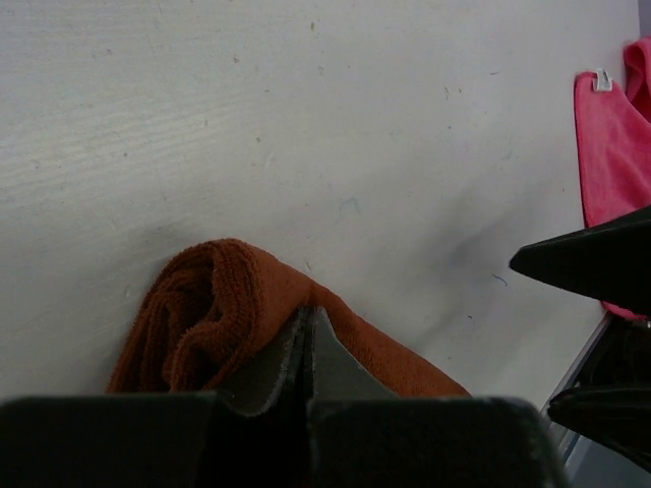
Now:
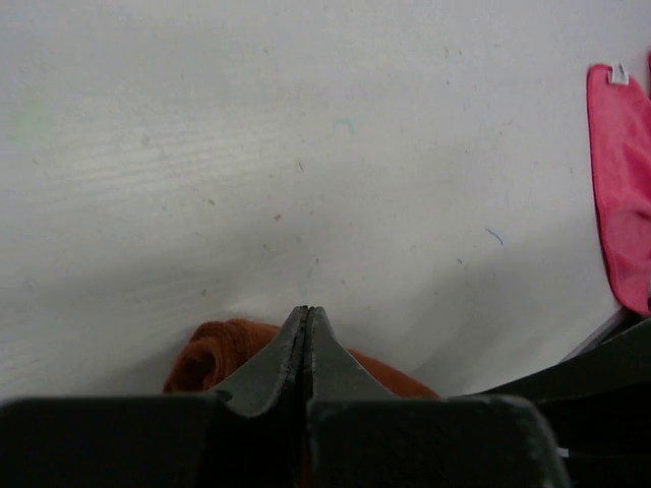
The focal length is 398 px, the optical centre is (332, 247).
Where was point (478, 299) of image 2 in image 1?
[487, 347]
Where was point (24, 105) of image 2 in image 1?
out of view
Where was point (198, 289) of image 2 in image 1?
hidden
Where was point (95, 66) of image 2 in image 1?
[57, 210]
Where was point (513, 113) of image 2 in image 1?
[510, 143]
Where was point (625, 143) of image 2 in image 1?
[608, 150]
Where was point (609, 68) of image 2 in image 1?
[594, 75]
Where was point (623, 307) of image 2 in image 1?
[608, 312]
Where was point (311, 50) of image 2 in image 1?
[310, 125]
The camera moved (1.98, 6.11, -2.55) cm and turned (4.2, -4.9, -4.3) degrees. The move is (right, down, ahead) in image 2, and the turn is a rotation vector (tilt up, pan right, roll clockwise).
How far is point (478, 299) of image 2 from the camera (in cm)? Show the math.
In image 1: (487, 347)
Lens distortion: small
Corrected for the turn = (487, 347) rotated by (-4.2, 4.9, 4.3) degrees = (522, 397)
Shift in y = 397 - 299 = 98 px
Pixels from centre = 397 - 247 = 150 px
Depth = (focal length × move down - pixels from centre × move ahead) / shift = (398 × 6.11 - 150 × (-2.55)) / 98 = (2431.78 - (-382.5)) / 98 = 2814.28 / 98 = 28.7 cm
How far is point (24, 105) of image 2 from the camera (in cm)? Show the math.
In image 1: out of view, so can't triangulate
Depth by eye ≈ 13.7 cm
